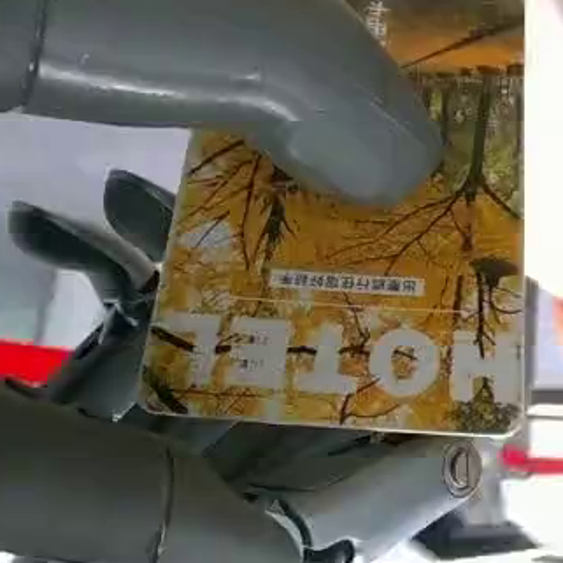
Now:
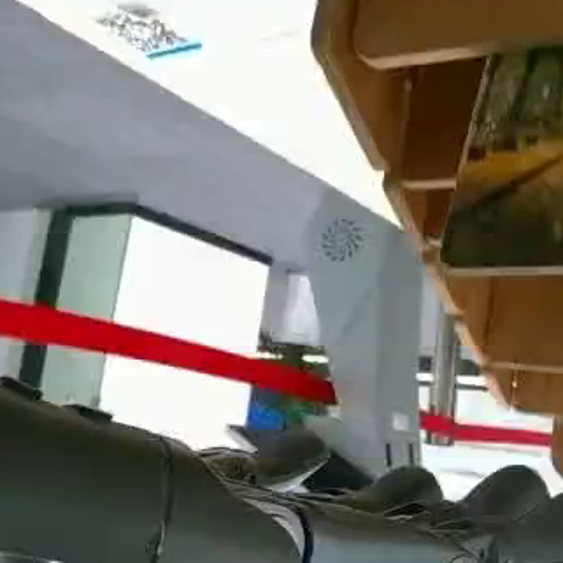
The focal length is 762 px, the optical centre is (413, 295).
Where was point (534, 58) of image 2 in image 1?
out of view
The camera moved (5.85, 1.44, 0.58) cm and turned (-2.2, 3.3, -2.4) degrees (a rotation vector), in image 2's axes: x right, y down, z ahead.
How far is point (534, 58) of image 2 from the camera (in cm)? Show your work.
In image 1: out of view, so can't triangulate
Estimated depth: about 12.4 cm
